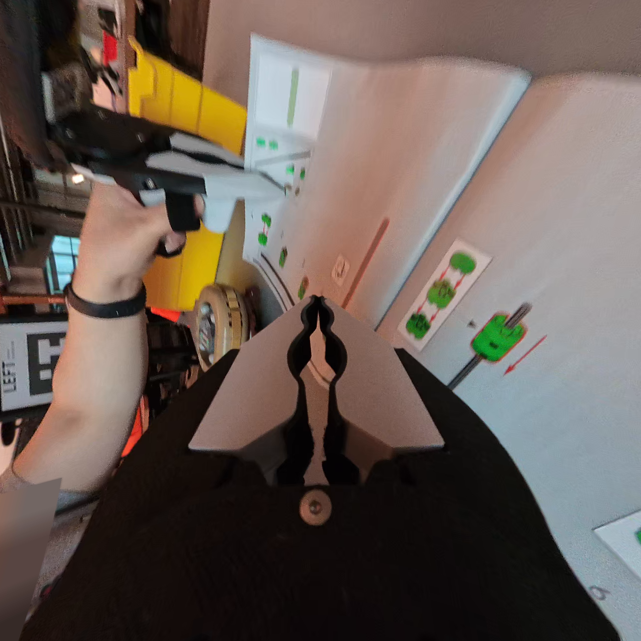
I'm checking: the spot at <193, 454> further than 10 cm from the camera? No
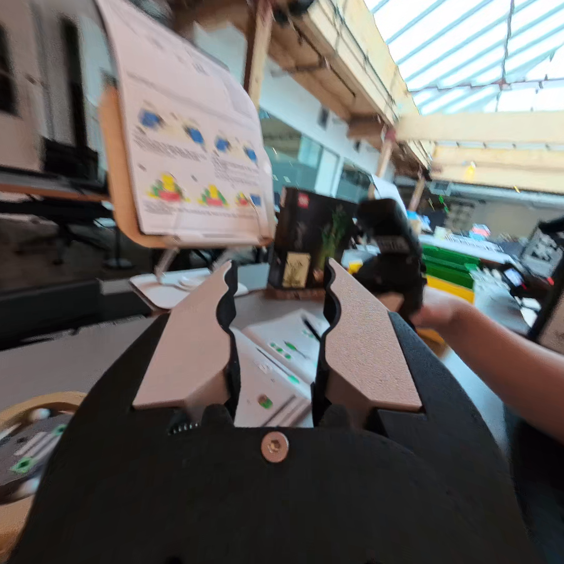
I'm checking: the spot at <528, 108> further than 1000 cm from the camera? No
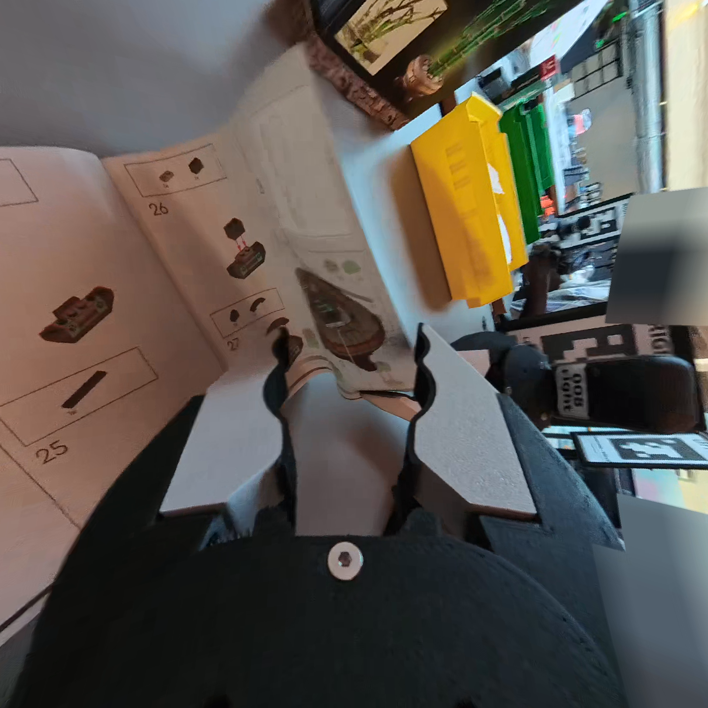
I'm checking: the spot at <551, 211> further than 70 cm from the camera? Yes
